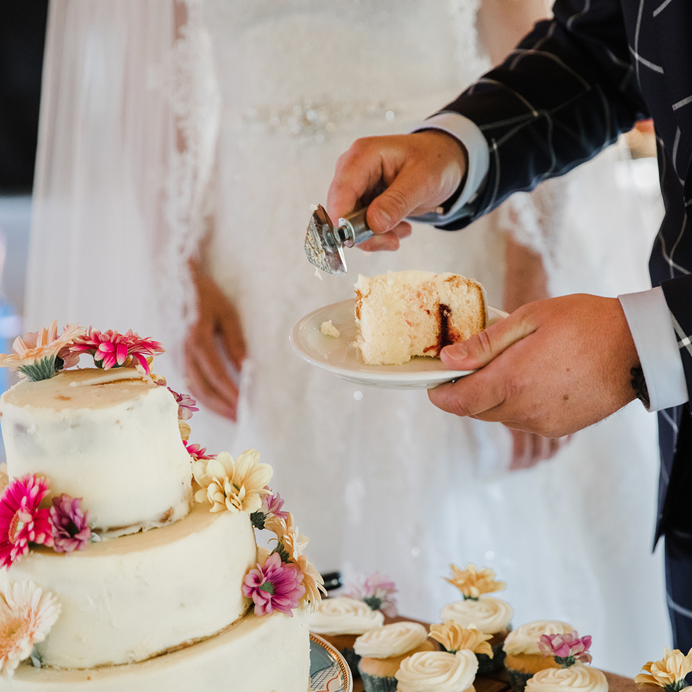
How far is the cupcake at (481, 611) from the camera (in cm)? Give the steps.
Edge pixels: (480, 568), (480, 673)
Real size ≈ 14.7 cm
Apparent size = 673 - 568 = 105 px
Focal length ≈ 970 px
Depth = focal length × real size / apparent size = 970 × 14.7 / 105 = 135.8 cm
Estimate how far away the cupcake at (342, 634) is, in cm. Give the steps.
Edge pixels: (323, 600), (356, 673)
Real size ≈ 11.2 cm
Apparent size = √((356 - 323)² + (673 - 600)²) = 80 px
Depth = focal length × real size / apparent size = 970 × 11.2 / 80 = 135.8 cm
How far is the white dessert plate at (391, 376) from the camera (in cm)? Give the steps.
Edge pixels: (290, 335), (469, 373)
Real size ≈ 20.5 cm
Apparent size = √((469 - 290)² + (373 - 335)²) = 183 px
Depth = focal length × real size / apparent size = 970 × 20.5 / 183 = 108.7 cm
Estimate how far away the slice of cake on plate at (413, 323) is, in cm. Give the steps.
Edge pixels: (356, 317), (488, 317)
Real size ≈ 15.7 cm
Apparent size = 488 - 356 = 132 px
Depth = focal length × real size / apparent size = 970 × 15.7 / 132 = 115.4 cm
